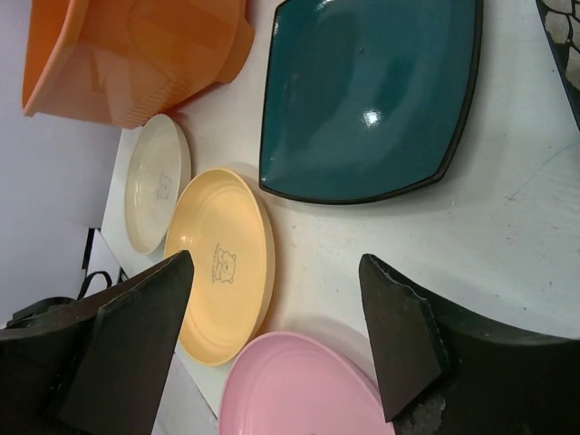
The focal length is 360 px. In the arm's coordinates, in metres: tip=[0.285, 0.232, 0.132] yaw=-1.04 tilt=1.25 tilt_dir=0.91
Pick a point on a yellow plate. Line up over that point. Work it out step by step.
Yellow plate: pixel (220, 222)
Going straight down, the gripper lands at: (413, 273)
Offset right in the image ≈ -0.222 m
Offset up in the image ≈ 0.063 m
Image right, in the arm's axes = (cos(yaw), sin(yaw)) = (cos(-1.04), sin(-1.04)) = (0.506, -0.862)
Image up, in the arm's axes = (-sin(yaw), cos(yaw)) = (0.862, 0.506)
Move = offset right × image right + offset up × image up = -0.222 × (0.506, -0.862) + 0.063 × (0.862, 0.506) = (-0.058, 0.223) m
New position = tip + move = (0.285, 0.232) + (-0.058, 0.223) = (0.227, 0.455) m
Length of the move = √((-0.058)² + 0.223²) = 0.230 m
Lined up before moving (within 0.02 m)? 0.230 ≥ 0.02, so no
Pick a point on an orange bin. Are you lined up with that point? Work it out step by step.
Orange bin: pixel (115, 62)
Going straight down, the gripper lands at: (413, 273)
Offset right in the image ≈ -0.239 m
Offset up in the image ≈ 0.212 m
Image right, in the arm's axes = (cos(yaw), sin(yaw)) = (cos(-1.04), sin(-1.04)) = (0.506, -0.862)
Image up, in the arm's axes = (-sin(yaw), cos(yaw)) = (0.862, 0.506)
Move = offset right × image right + offset up × image up = -0.239 × (0.506, -0.862) + 0.212 × (0.862, 0.506) = (0.062, 0.313) m
New position = tip + move = (0.285, 0.232) + (0.062, 0.313) = (0.347, 0.545) m
Length of the move = √(0.062² + 0.313²) = 0.319 m
Lined up (within 0.02 m)? 0.319 ≥ 0.02, so no
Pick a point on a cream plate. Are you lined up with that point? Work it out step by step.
Cream plate: pixel (159, 165)
Going straight down, the gripper lands at: (413, 273)
Offset right in the image ≈ -0.389 m
Offset up in the image ≈ 0.171 m
Image right, in the arm's axes = (cos(yaw), sin(yaw)) = (cos(-1.04), sin(-1.04)) = (0.506, -0.862)
Image up, in the arm's axes = (-sin(yaw), cos(yaw)) = (0.862, 0.506)
Move = offset right × image right + offset up × image up = -0.389 × (0.506, -0.862) + 0.171 × (0.862, 0.506) = (-0.049, 0.422) m
New position = tip + move = (0.285, 0.232) + (-0.049, 0.422) = (0.236, 0.654) m
Length of the move = √((-0.049)² + 0.422²) = 0.425 m
Lined up (within 0.02 m)? 0.425 ≥ 0.02, so no
